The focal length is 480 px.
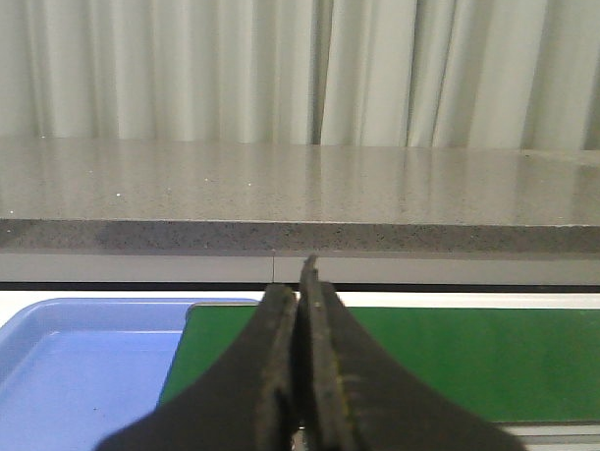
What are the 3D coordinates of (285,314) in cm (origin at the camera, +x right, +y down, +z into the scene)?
(-0.3, 1.7, 9.4)

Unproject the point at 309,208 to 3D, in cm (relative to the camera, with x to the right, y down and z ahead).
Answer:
(1.3, -2.2, 64.4)

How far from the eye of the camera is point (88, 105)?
1.095 meters

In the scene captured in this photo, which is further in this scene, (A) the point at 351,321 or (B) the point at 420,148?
(B) the point at 420,148

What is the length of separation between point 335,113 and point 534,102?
0.423 meters

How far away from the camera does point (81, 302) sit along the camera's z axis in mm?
506

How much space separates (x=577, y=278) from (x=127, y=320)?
1.813 feet

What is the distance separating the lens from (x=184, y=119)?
1102 millimetres

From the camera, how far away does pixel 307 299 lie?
10.2 centimetres

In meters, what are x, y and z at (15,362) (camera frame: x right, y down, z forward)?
(-0.257, 0.123, 0.447)

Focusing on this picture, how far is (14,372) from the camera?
1.443ft

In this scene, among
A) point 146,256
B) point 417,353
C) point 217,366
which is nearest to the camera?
point 217,366

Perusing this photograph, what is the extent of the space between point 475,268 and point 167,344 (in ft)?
1.264

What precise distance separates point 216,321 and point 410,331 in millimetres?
161

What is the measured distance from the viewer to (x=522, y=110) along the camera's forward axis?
40.56 inches

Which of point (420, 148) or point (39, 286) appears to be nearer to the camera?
point (39, 286)

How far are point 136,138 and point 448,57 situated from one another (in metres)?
0.715

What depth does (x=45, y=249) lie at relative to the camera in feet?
1.919

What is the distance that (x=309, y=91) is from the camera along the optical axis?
1057 mm

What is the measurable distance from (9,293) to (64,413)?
0.840 ft

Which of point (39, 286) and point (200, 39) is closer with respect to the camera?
point (39, 286)

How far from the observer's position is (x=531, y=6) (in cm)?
97.6

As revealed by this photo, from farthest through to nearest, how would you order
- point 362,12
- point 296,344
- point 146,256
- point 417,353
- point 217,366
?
point 362,12, point 146,256, point 417,353, point 296,344, point 217,366
